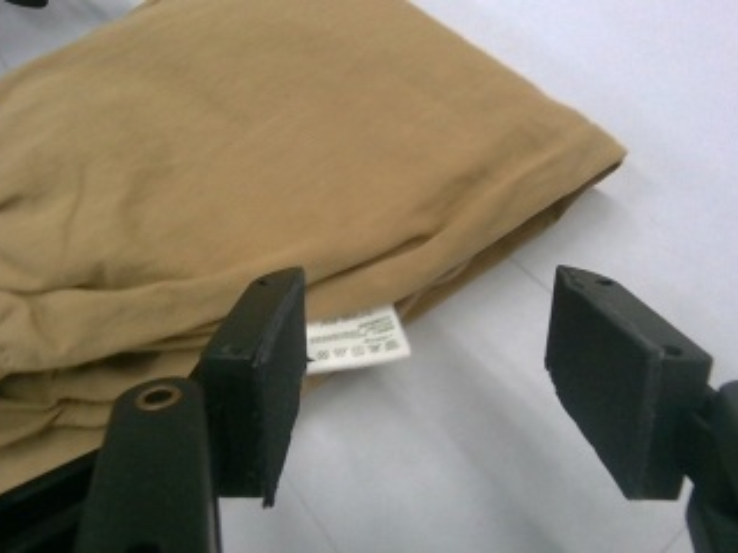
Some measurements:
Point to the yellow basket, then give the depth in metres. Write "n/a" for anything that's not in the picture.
n/a
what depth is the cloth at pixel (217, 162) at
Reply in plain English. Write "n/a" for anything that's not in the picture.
The cloth at pixel (217, 162) sits about 0.150 m away.
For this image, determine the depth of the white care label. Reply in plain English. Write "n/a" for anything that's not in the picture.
The depth is 0.110 m.
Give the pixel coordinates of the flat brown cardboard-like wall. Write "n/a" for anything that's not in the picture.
n/a
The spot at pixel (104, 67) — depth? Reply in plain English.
0.165 m, roughly.
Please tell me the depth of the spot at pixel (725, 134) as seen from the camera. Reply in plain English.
The spot at pixel (725, 134) sits about 0.166 m away.
